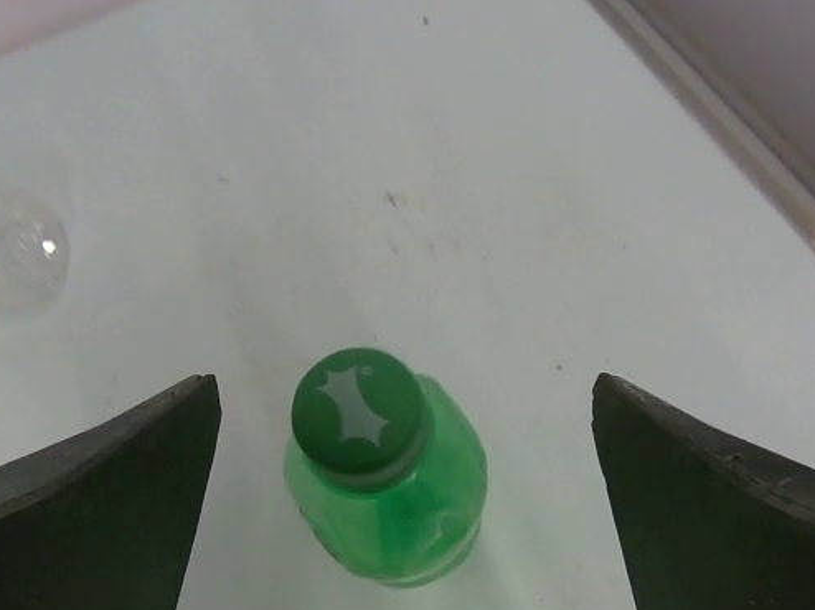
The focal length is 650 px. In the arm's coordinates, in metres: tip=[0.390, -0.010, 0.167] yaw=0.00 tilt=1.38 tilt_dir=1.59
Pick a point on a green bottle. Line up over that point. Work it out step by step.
Green bottle: at (385, 464)
Where the gripper would land: (403, 391)
Error right in the image ≈ -0.004 m
Error up in the image ≈ -0.017 m
Image right, in the arm's axes = (cos(yaw), sin(yaw)) = (cos(0.00), sin(0.00)) = (1.000, 0.000)
Image up, in the arm's axes = (-sin(yaw), cos(yaw)) = (0.000, 1.000)
Move = error right × image right + error up × image up = -0.004 × (1.000, 0.000) + (-0.017) × (0.000, 1.000) = (-0.004, -0.017) m
New position = tip + move = (0.390, -0.010) + (-0.004, -0.017) = (0.386, -0.027) m
Length of the move = √((-0.004)² + (-0.017)²) = 0.017 m
Lined up before the move (within 0.02 m)? 0.017 < 0.02, so yes
